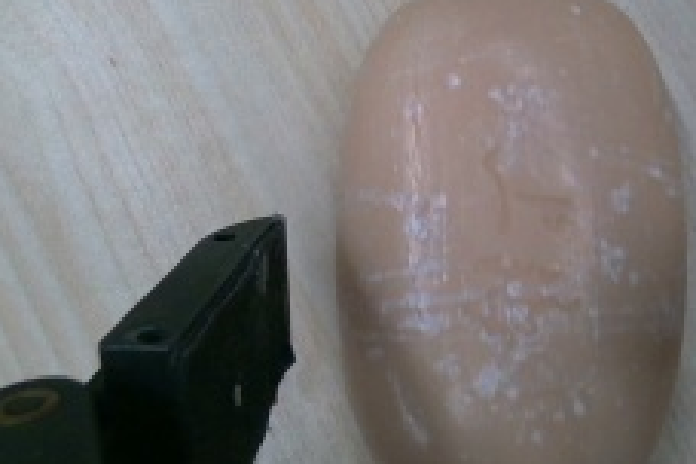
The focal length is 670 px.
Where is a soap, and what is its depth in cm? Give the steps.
Location: (511, 169)
Endpoints: (337, 250), (685, 250)
Size in the image = 685 - 337 = 348 px
Actual size ~ 5.7 cm
Depth = focal length * actual size / size in the image = 670 * 5.7 / 348 = 11.0 cm
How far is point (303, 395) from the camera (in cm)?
12.7
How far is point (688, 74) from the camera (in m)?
0.130
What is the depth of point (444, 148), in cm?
10.4
